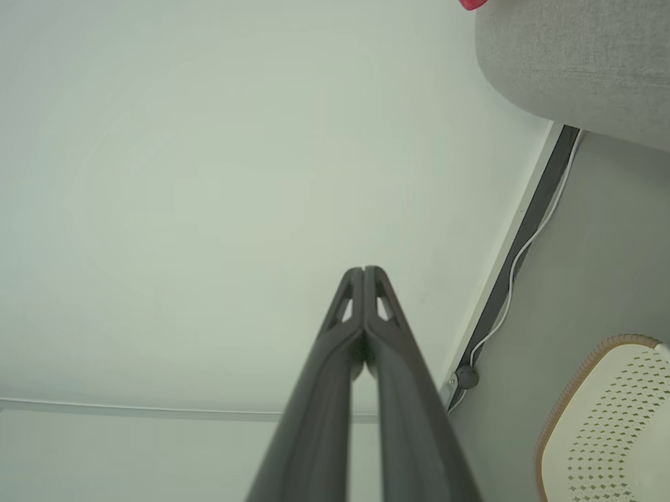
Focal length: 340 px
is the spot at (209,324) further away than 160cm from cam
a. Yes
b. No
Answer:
b
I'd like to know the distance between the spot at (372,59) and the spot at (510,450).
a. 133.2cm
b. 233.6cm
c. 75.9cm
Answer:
c
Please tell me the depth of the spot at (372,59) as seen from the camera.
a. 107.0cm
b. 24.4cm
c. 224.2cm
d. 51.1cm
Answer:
d
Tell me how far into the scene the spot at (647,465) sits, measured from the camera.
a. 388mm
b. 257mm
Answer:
a
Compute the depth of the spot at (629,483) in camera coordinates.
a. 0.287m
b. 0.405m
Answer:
b
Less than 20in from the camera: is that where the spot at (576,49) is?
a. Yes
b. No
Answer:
a
